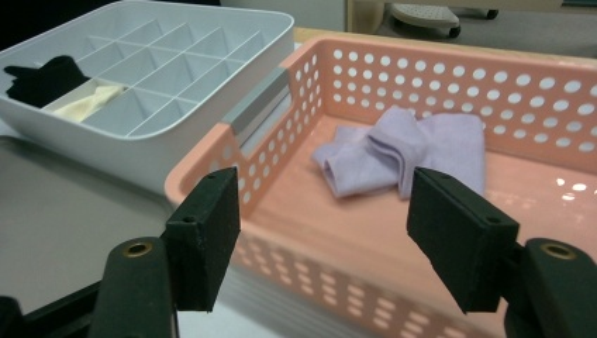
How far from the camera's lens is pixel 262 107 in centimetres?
23.3

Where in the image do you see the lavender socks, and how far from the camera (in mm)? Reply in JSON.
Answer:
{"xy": [404, 151], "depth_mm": 238}

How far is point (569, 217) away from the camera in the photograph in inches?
8.64

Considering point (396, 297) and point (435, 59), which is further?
point (435, 59)

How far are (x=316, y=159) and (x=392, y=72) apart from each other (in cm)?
10.4

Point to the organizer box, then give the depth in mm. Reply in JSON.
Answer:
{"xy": [175, 69], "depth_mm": 352}

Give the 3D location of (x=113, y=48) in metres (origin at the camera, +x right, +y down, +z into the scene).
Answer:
(-0.243, -0.160, 0.400)

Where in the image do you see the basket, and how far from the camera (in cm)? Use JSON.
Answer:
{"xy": [282, 120], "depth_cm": 25.7}

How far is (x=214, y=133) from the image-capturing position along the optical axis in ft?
0.655

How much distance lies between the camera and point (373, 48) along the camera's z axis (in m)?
0.265

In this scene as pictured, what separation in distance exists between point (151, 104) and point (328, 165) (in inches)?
7.78

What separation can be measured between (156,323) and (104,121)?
1.000 feet

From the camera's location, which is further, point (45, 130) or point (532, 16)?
point (532, 16)

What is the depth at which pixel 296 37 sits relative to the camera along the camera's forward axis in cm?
52.6

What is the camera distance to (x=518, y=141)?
0.841ft

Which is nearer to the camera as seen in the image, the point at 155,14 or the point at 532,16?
the point at 155,14

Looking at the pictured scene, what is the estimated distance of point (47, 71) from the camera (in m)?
0.305

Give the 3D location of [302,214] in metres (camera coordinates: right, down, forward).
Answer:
(0.004, 0.036, 0.245)

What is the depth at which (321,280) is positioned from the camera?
0.160 meters

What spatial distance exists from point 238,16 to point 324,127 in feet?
0.619
